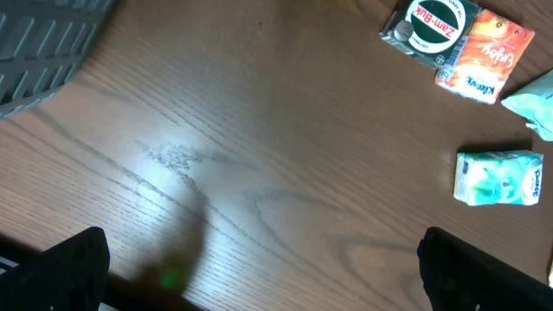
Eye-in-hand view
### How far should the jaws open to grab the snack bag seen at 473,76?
0.051m

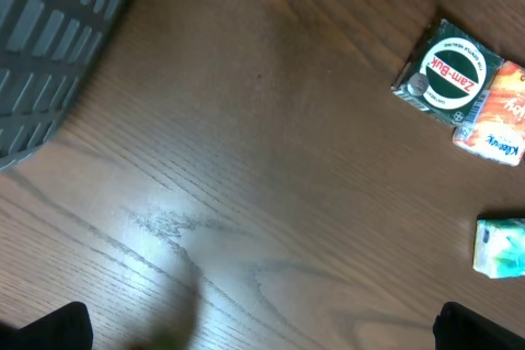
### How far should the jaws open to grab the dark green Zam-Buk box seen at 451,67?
0.070m

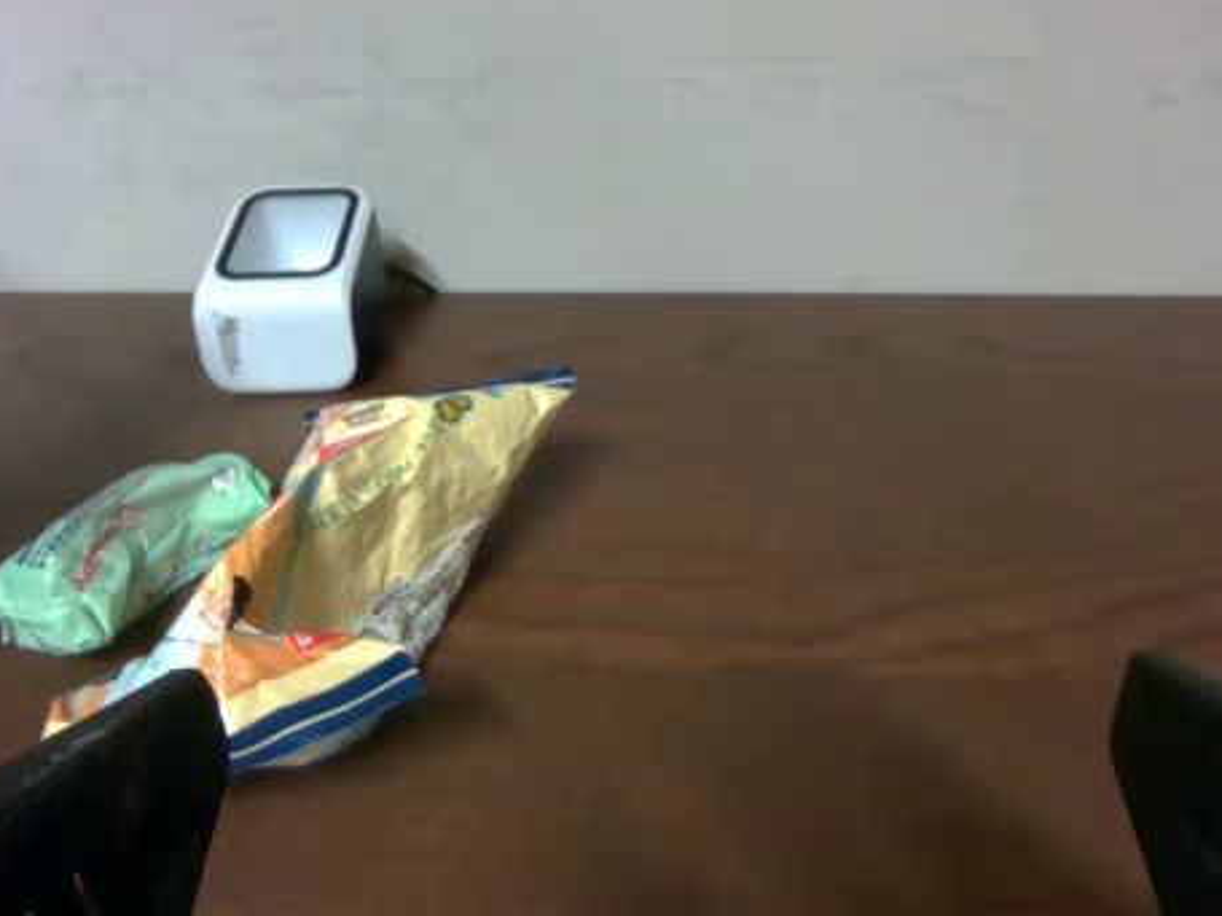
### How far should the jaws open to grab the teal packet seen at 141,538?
0.048m

